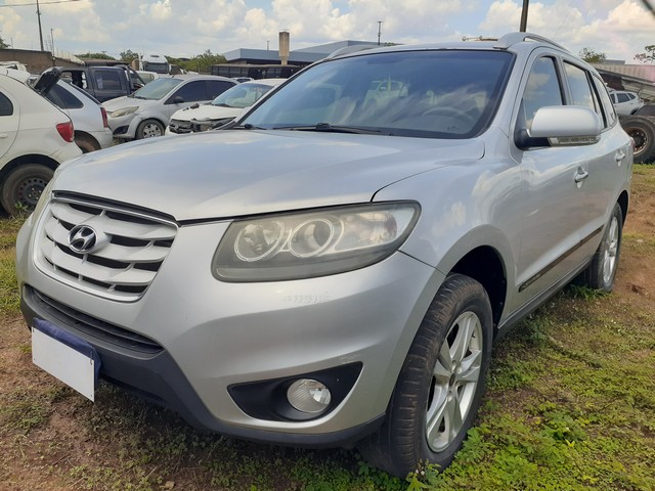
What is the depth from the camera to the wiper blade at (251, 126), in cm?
277.9
